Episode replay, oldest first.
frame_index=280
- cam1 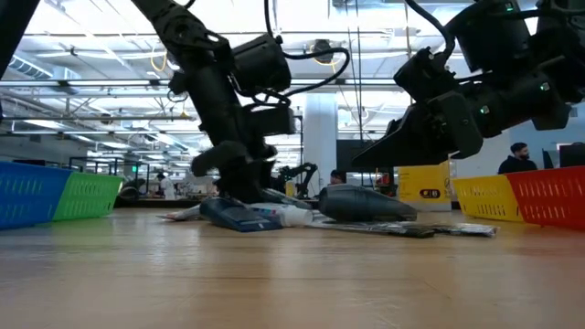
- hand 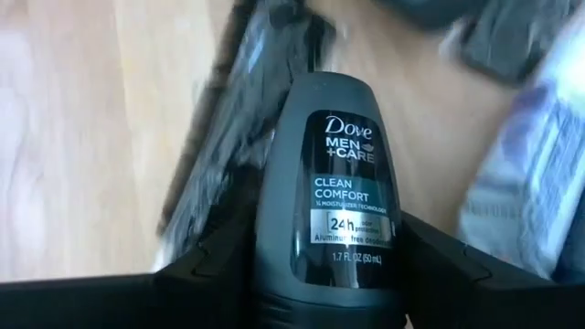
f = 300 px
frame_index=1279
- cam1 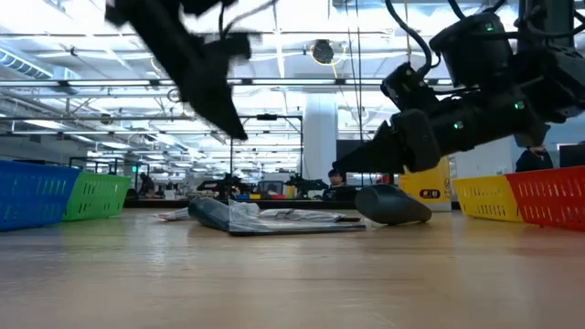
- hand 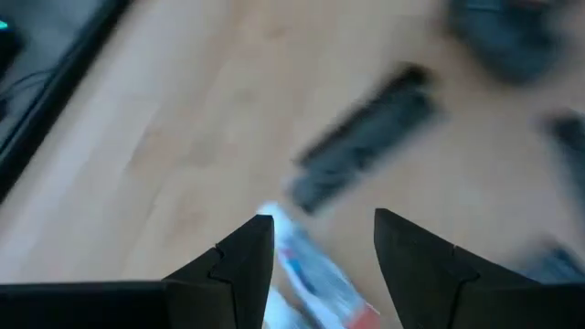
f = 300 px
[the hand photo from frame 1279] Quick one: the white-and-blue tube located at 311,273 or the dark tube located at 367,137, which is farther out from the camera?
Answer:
the dark tube
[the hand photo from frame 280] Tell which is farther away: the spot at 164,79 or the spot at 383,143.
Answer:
the spot at 164,79
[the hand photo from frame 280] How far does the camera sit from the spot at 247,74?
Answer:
0.113 meters
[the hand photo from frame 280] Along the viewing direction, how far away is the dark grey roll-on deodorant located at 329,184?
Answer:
0.076 meters
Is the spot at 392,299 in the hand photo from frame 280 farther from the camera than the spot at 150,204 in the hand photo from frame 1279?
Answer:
nope
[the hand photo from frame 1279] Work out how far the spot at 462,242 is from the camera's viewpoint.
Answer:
0.183 meters
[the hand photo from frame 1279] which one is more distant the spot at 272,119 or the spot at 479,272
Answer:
the spot at 272,119
